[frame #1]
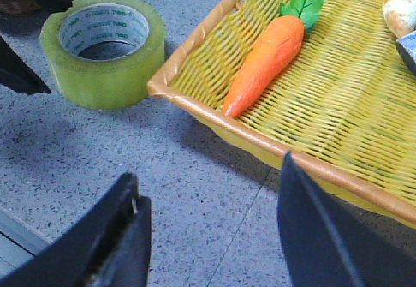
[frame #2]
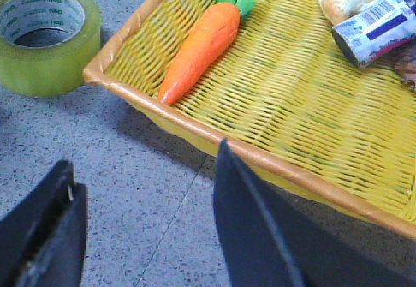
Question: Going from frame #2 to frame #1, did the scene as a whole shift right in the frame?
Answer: Yes

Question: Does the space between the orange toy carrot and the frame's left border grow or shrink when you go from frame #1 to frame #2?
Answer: Shrink

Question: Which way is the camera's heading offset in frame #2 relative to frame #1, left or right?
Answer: Right

